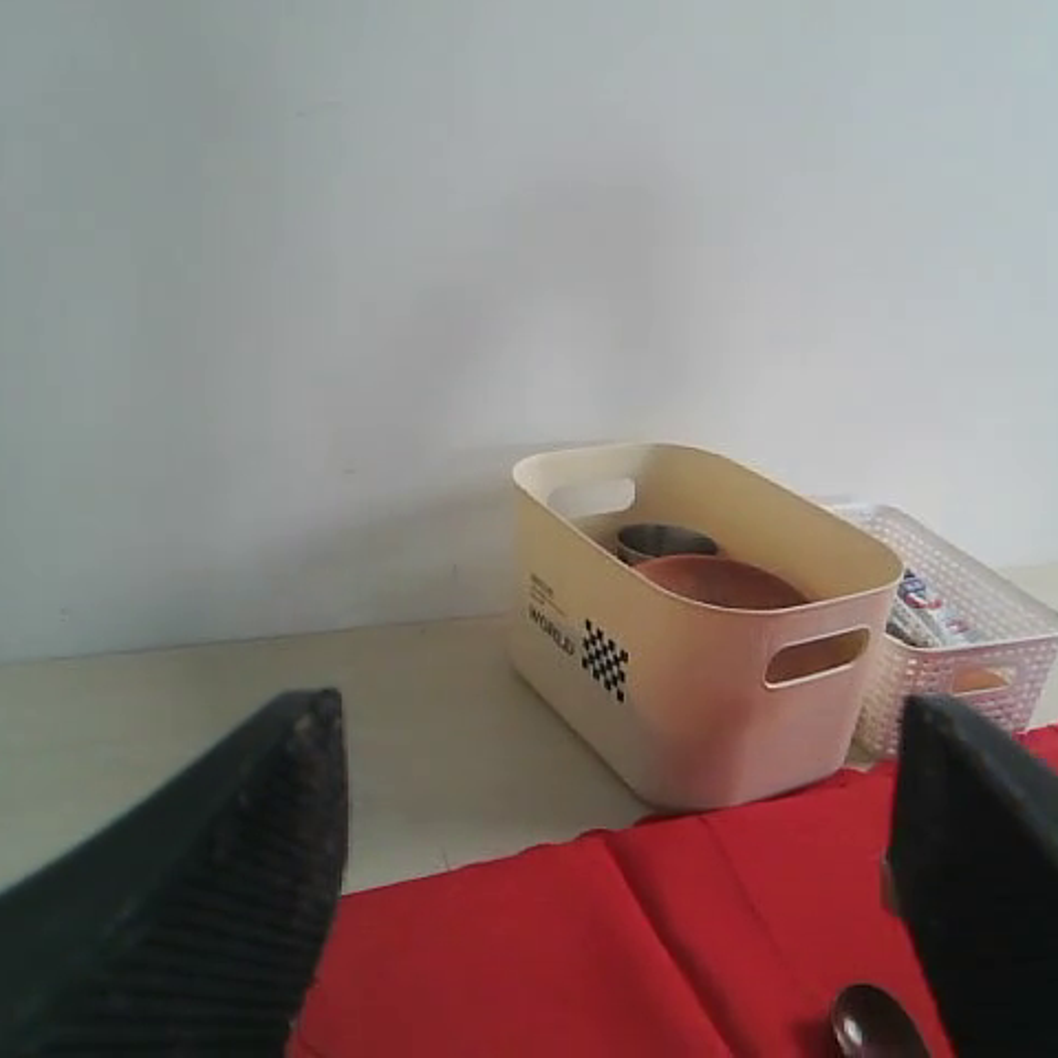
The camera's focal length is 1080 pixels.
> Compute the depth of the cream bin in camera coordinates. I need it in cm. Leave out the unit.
56.8
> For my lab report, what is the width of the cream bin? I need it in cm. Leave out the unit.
24.1
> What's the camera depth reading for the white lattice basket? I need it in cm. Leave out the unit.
67.2
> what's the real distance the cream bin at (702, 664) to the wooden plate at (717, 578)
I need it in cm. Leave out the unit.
13.3
